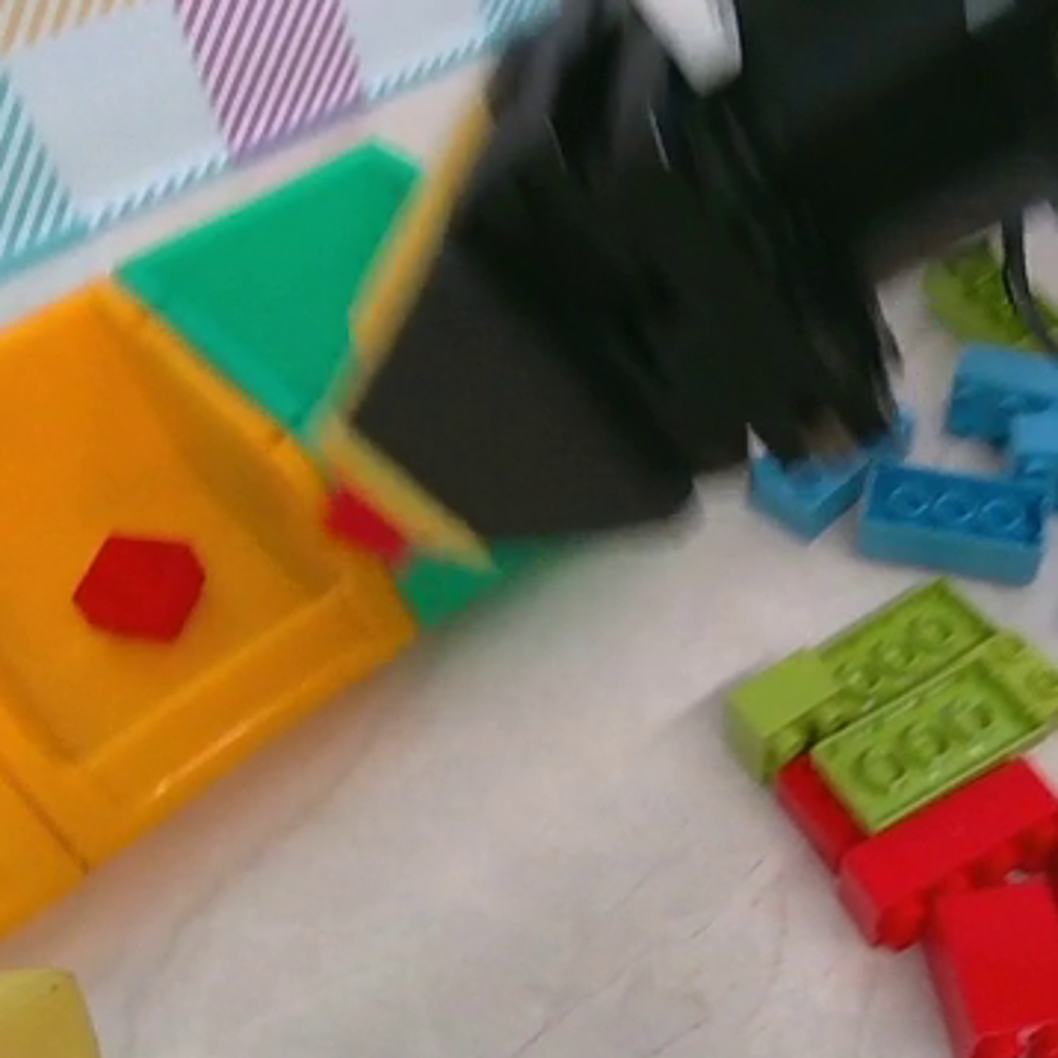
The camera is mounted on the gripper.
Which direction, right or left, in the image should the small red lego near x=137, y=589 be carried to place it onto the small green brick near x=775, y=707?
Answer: right
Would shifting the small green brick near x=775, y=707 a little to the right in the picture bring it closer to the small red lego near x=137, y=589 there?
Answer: no
